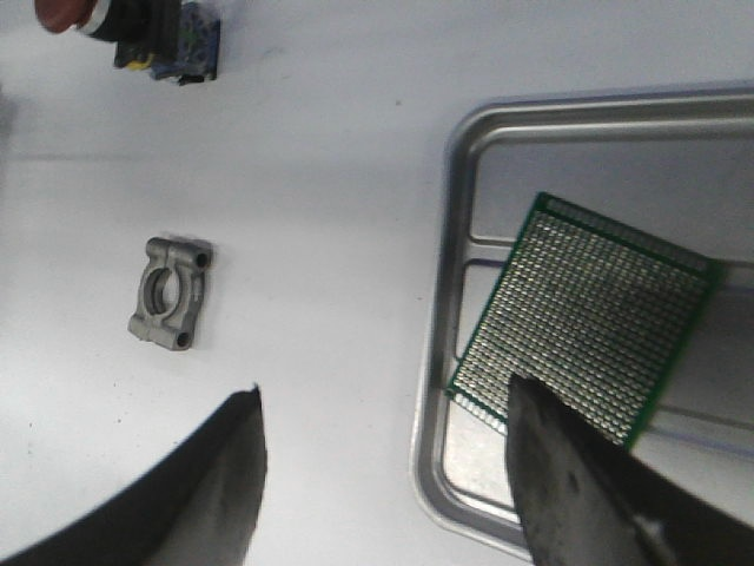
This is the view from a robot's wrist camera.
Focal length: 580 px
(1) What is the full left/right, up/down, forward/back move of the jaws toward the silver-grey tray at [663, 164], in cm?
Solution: right 8.5 / up 3.8 / forward 8.2
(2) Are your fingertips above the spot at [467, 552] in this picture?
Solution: yes
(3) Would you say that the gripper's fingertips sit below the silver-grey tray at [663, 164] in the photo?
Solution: yes
